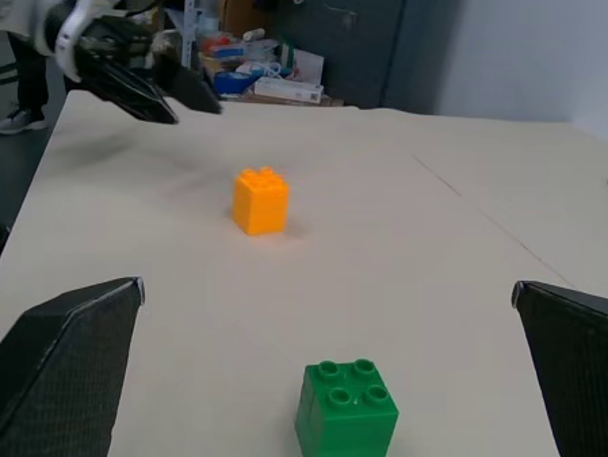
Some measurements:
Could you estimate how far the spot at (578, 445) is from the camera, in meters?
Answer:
0.073 m.
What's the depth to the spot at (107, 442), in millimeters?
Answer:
76 mm.
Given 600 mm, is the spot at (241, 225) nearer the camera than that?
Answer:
Yes.
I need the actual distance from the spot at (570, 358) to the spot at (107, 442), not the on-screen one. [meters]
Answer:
0.068 m.
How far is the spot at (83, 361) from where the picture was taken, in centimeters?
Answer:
6.8 cm.
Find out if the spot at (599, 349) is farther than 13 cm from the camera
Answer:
No.
